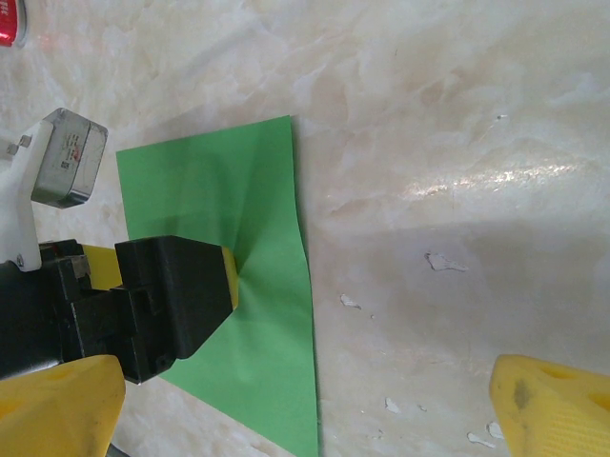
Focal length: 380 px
Input: how much left or right till im lined up with the green sheet near column 219, row 188
Tell me briefly.
Output: 5.3 centimetres left, more or less.
Input: remaining gripper advance to the green sheet near column 219, row 188? Tell me briefly.
Output: About 15.4 centimetres, forward only.
